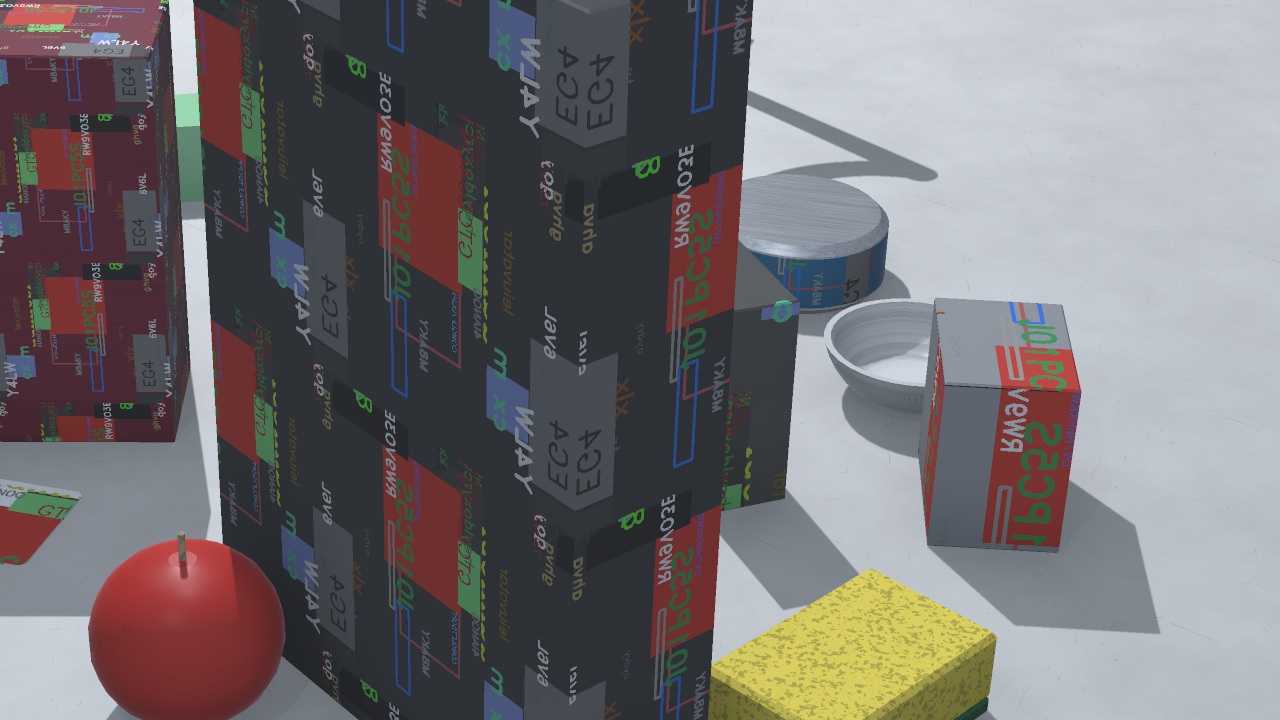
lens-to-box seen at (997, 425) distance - 0.93 meters
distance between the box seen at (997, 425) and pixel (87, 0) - 0.39 meters
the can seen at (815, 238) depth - 1.11 meters
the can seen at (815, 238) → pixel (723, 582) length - 0.23 meters
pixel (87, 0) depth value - 0.97 meters
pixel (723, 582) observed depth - 0.93 meters
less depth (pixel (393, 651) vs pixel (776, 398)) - pixel (393, 651)
